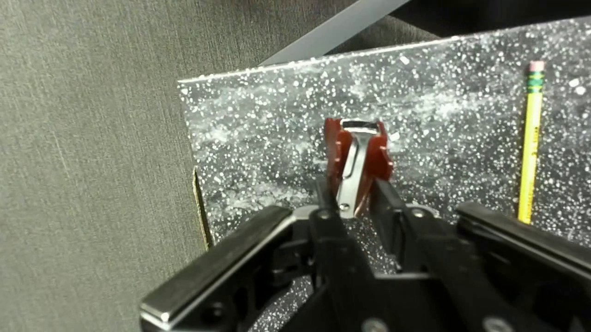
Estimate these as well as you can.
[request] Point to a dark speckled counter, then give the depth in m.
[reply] (258, 151), 0.220 meters
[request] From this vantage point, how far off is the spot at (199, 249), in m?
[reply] 1.160
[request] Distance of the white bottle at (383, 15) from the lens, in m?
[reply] No white bottle in view.
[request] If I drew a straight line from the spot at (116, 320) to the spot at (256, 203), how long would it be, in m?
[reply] 1.278
